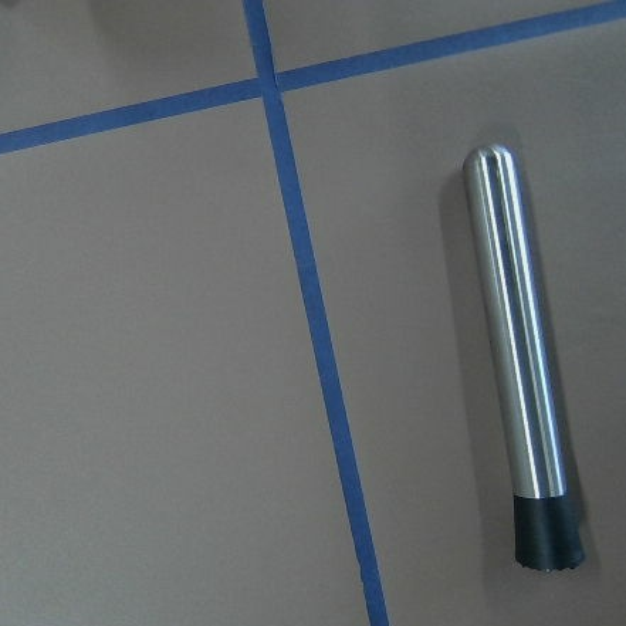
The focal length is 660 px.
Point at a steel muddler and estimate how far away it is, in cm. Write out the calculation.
Location: (523, 355)
Opposite edges: (495, 145), (552, 570)
Size in pixels = sqrt((552 - 495)**2 + (570 - 145)**2) = 429 px
True size ~ 21.1 cm
Distance = focal length * true size / size in pixels = 660 * 21.1 / 429 = 32.5 cm
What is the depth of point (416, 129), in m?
0.335
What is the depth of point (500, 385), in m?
0.331
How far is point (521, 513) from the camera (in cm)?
33.0
